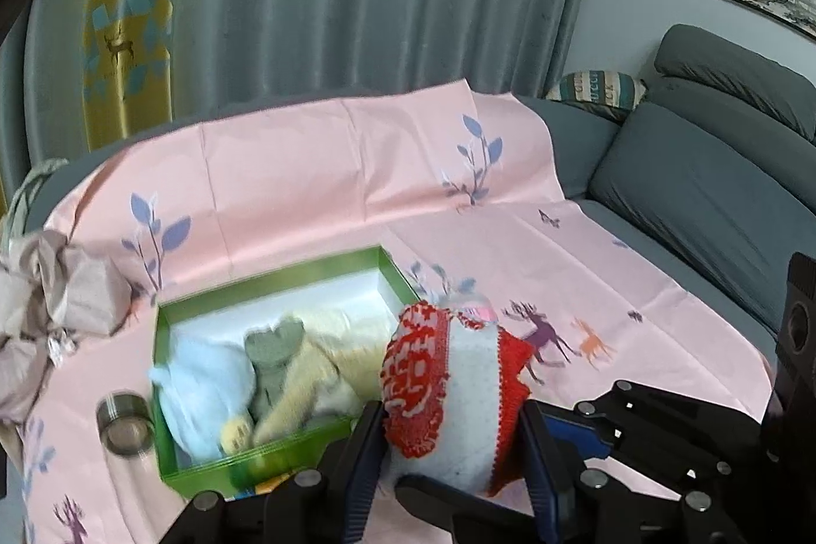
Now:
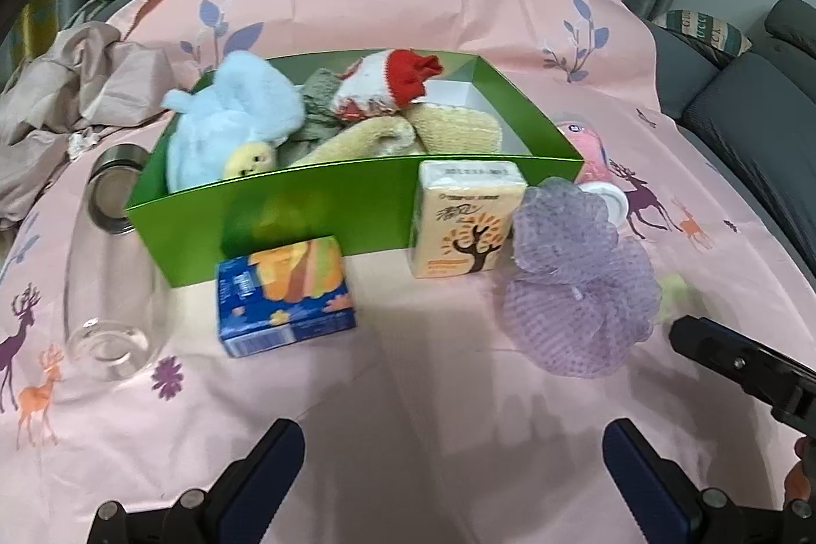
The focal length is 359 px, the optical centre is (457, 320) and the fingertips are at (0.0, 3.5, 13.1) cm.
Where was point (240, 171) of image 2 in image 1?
[232, 441]
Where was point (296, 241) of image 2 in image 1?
[282, 472]
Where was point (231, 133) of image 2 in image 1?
[214, 412]
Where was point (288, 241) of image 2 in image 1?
[277, 474]
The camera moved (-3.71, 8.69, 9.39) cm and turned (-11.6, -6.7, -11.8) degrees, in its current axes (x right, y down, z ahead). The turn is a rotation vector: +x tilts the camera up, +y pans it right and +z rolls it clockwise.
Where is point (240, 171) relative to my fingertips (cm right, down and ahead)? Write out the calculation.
Match in image 1: (232, 441)
Lens distortion: too large to triangulate
Depth ~ 14.7 cm
Right of the camera ~ -11.1 cm
Down from the camera ~ -7.6 cm
Offset = (right, down, depth) - fingertips = (-11.1, -7.6, 14.7) - (0.0, 3.5, 13.1) = (-11.1, -11.1, 1.6) cm
Would closing now pinch that exact spot? no
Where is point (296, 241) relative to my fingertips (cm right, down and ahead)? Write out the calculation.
Match in image 1: (282, 472)
Lens distortion: too large to triangulate
Depth ~ 18.6 cm
Right of the camera ~ -9.2 cm
Down from the camera ~ -4.5 cm
Offset = (right, down, depth) - fingertips = (-9.2, -4.5, 18.6) - (0.0, 3.5, 13.1) = (-9.2, -8.0, 5.5) cm
Would closing now pinch that exact spot? no
